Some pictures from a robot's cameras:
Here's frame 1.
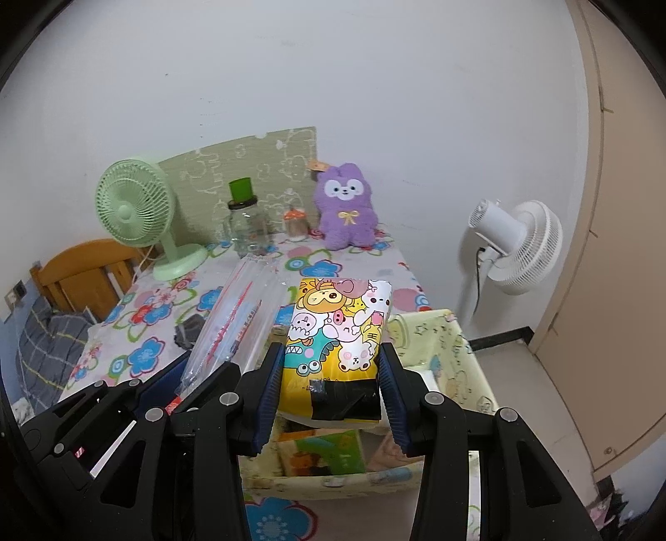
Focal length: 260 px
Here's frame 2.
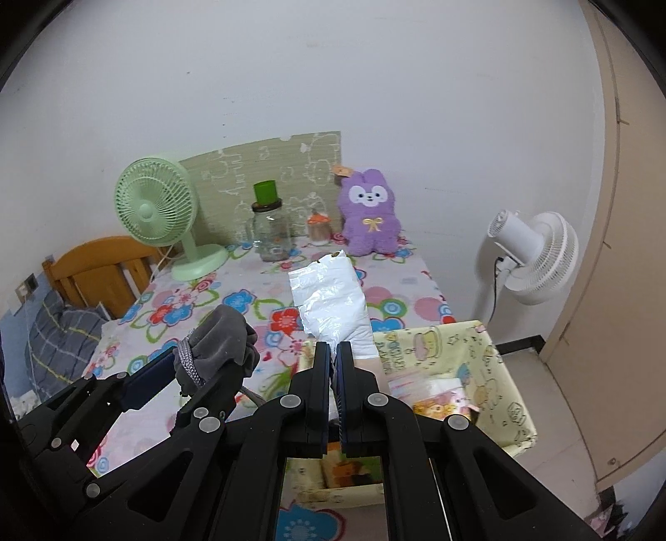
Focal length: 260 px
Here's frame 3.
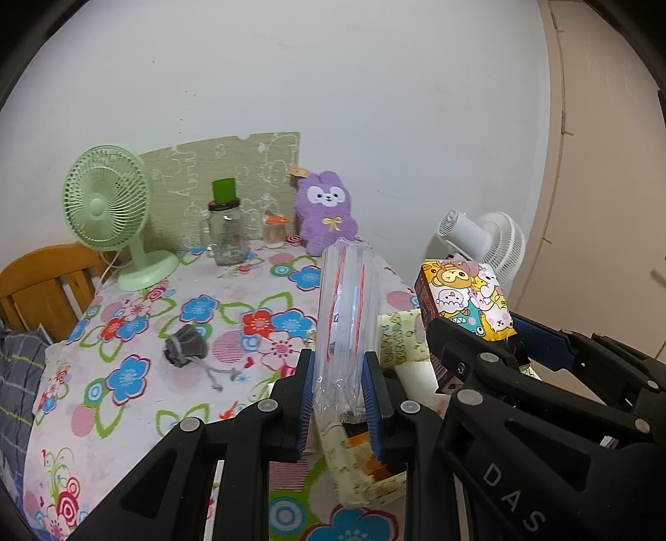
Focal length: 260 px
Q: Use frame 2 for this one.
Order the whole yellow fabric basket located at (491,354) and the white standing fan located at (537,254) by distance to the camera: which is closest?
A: The whole yellow fabric basket
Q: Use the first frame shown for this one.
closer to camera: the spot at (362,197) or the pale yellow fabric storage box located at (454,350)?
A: The pale yellow fabric storage box located at (454,350)
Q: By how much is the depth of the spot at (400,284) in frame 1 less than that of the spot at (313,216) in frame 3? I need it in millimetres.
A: 105mm
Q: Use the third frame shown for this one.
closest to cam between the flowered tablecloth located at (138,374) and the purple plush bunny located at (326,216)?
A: The flowered tablecloth
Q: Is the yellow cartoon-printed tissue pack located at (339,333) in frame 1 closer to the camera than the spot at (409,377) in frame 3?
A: Yes
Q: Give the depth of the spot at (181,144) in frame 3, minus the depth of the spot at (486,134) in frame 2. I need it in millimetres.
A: -70mm
